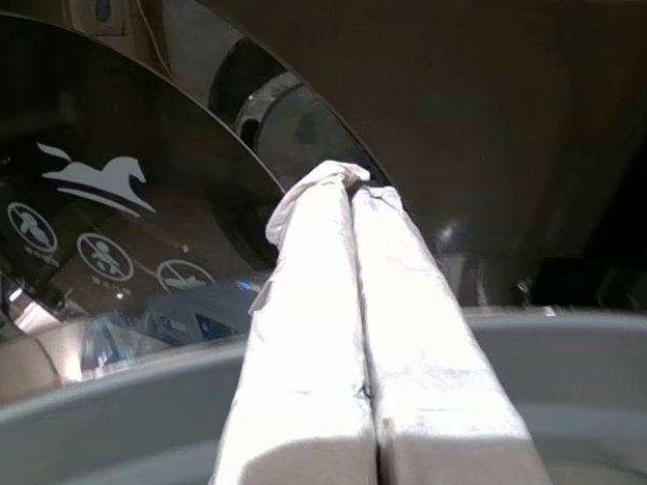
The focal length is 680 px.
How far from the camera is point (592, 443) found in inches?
8.64

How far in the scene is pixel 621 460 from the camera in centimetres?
23.4

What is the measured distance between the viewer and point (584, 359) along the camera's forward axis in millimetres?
188

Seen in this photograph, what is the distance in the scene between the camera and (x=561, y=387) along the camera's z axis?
195 mm

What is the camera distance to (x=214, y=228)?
1.470 feet

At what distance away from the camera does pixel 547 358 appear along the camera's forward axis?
0.607 feet
